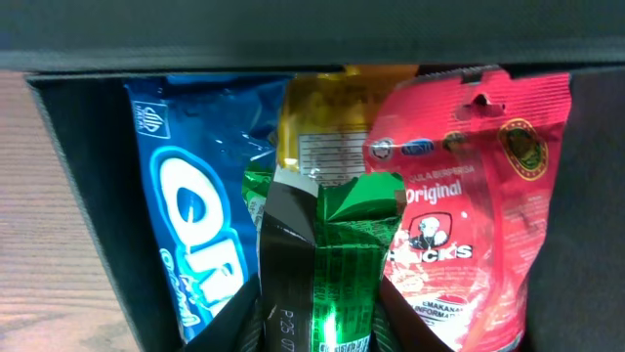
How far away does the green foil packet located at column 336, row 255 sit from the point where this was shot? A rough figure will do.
7 cm
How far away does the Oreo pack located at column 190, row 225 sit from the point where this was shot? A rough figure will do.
10 cm
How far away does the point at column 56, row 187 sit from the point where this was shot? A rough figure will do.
18 cm
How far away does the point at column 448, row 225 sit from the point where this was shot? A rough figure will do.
13 cm
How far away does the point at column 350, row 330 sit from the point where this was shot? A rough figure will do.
7 cm
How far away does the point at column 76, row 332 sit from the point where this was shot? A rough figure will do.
24 cm
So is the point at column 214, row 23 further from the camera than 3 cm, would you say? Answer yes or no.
yes
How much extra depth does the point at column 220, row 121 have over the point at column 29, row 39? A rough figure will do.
3 cm
